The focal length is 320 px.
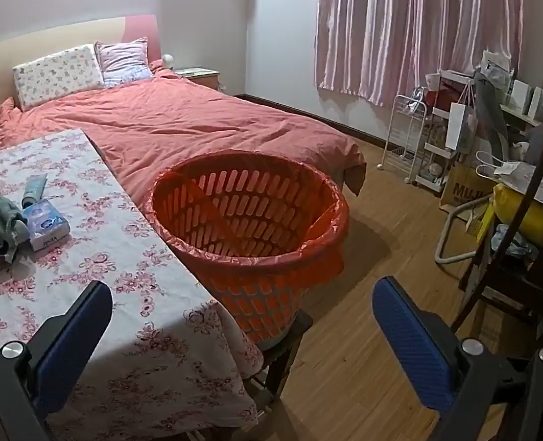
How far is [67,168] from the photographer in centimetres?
43.9

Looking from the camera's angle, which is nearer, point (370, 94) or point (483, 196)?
point (483, 196)

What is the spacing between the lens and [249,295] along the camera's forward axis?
36.1 centimetres

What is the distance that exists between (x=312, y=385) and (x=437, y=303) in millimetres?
663

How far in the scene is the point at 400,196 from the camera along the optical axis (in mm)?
1897

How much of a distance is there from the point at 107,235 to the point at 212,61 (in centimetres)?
304.3

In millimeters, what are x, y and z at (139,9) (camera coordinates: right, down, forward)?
(-1092, -1778, 2062)

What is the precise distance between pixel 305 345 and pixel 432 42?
213.6 cm

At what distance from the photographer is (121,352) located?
0.704ft

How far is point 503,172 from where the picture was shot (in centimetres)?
79.1

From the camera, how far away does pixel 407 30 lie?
1.896 meters

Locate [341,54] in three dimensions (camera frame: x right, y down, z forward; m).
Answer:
(0.624, -1.392, 2.378)

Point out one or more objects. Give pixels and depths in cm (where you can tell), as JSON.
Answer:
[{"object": "pale blue tube", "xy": [33, 189], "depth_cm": 34.6}, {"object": "tissue pack", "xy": [47, 227], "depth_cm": 28.7}, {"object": "dark wooden stool", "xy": [280, 358]}, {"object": "coral duvet", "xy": [183, 126], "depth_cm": 133.5}, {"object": "basket", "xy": [249, 228], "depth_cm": 60.0}]

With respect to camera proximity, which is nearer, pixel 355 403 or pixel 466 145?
pixel 355 403

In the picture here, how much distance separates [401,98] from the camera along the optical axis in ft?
6.338

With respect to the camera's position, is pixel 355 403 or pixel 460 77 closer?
pixel 355 403

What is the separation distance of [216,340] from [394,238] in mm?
1448

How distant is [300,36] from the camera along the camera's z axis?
260.3 cm
